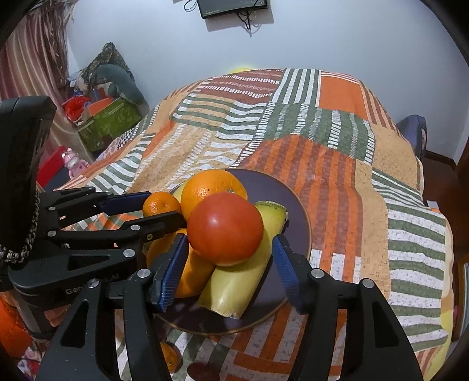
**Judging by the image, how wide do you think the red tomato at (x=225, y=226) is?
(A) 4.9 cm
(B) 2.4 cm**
A

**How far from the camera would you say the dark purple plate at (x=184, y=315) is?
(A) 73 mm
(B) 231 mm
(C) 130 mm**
C

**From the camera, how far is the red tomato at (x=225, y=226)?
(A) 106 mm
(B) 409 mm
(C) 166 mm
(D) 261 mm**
A

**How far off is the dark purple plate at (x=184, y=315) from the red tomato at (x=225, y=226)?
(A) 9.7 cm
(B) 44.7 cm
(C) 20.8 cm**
A

